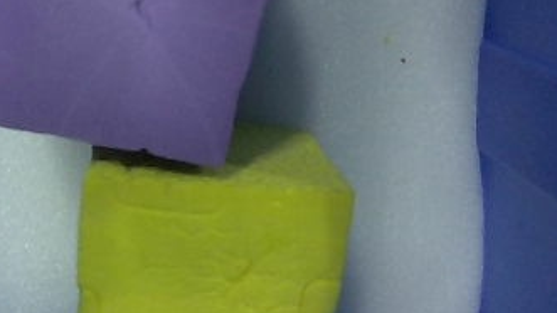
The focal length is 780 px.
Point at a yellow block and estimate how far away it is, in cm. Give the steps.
Pixel: (206, 302)
Opposite edges: (78, 271), (340, 287)
Size in pixels = √((340 - 78)² + (287 - 271)²) = 262 px
Actual size ≈ 5.8 cm
Distance from the camera = focal length × actual size / size in pixels = 780 × 5.8 / 262 = 17.3 cm
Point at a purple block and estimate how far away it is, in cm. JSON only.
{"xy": [130, 15], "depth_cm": 16.0}
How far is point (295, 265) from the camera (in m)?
0.172
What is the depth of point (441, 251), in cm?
23.7
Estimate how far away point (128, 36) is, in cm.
16.1
